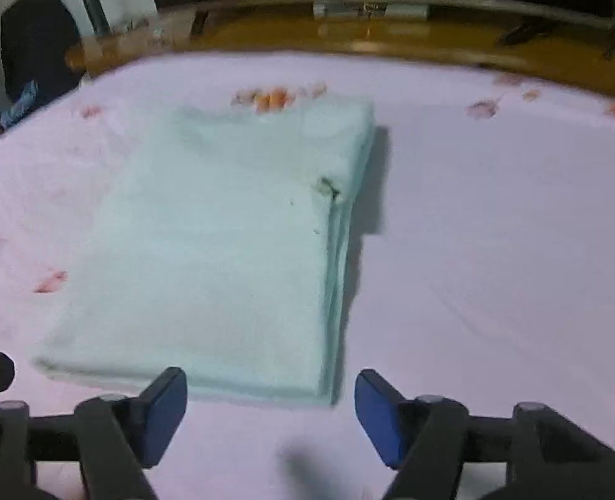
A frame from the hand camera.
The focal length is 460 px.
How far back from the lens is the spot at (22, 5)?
175.0 cm

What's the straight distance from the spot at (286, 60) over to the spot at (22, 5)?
205.7 cm

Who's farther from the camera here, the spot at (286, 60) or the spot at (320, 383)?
The spot at (286, 60)

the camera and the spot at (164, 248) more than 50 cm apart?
No

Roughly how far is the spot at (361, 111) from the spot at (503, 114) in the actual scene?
14.2 cm

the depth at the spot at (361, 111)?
39.4 cm

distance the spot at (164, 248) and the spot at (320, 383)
16.2 cm

